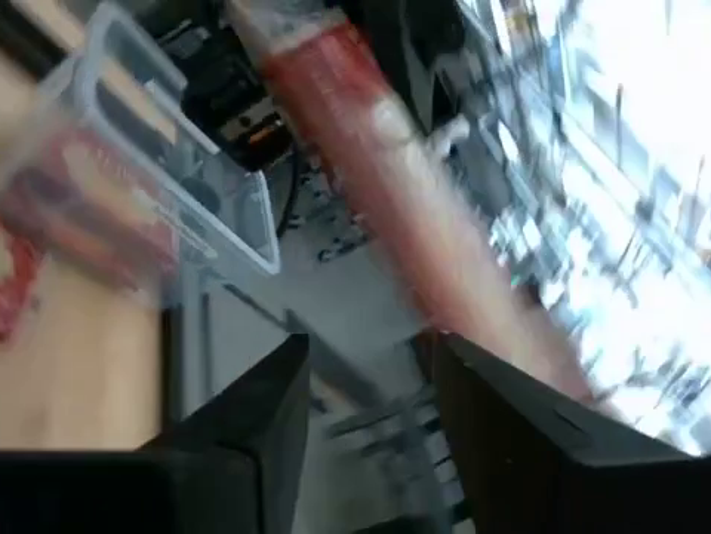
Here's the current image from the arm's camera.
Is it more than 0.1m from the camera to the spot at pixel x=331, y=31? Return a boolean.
true
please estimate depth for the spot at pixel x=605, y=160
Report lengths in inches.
I'd estimate 153.6in.
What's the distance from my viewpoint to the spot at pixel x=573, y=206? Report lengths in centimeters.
That's 402.6cm.
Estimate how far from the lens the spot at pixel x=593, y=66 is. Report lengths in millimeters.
3747mm from the camera.
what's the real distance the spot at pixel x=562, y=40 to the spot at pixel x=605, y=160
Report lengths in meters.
Around 0.999m.
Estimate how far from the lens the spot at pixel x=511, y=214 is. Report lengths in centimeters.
429.9cm, roughly.
